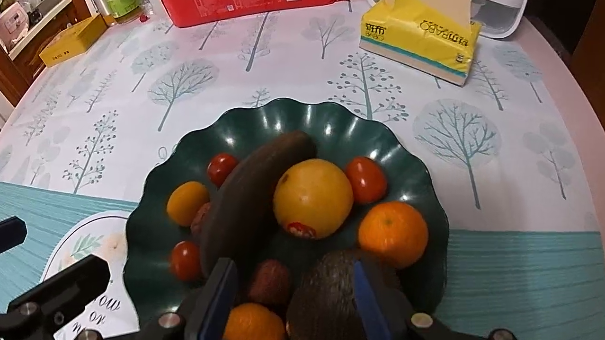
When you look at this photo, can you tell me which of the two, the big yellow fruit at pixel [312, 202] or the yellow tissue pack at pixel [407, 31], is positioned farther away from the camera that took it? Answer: The yellow tissue pack is further.
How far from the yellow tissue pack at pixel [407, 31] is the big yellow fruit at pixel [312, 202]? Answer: About 23.1 cm apart.
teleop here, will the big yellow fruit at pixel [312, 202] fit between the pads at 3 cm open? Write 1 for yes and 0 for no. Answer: 0
